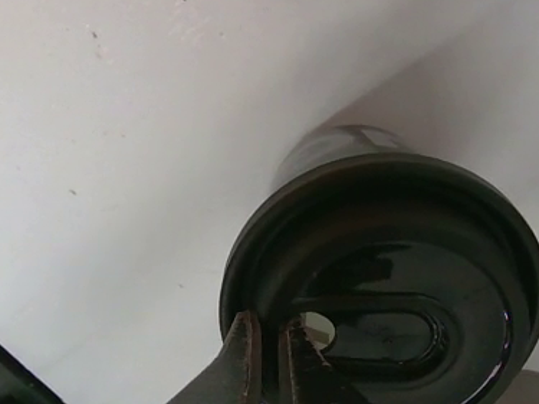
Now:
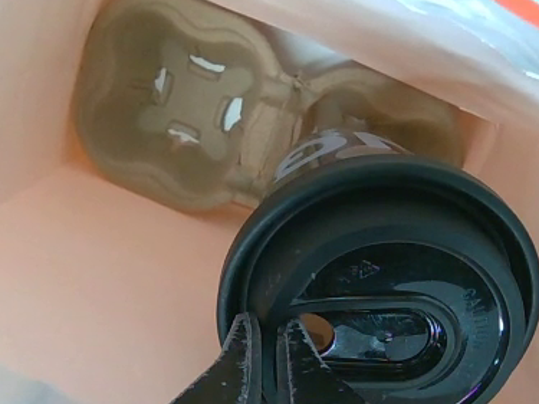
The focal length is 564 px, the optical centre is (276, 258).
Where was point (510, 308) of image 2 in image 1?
moved
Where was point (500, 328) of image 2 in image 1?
moved
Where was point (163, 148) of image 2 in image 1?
out of view
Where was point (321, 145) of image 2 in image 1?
moved
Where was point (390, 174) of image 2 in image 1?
moved
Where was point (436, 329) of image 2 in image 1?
moved
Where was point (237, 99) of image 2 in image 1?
out of view
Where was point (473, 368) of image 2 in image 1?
moved
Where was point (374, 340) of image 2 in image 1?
moved
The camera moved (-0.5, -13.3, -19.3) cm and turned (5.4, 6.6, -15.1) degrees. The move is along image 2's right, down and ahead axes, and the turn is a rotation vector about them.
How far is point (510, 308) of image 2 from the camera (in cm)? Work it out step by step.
In image 1: it moved, so can't triangulate
Depth by eye ~ 14.3 cm
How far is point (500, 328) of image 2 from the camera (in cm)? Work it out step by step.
In image 1: it moved, so can't triangulate
Depth by eye ~ 14.7 cm
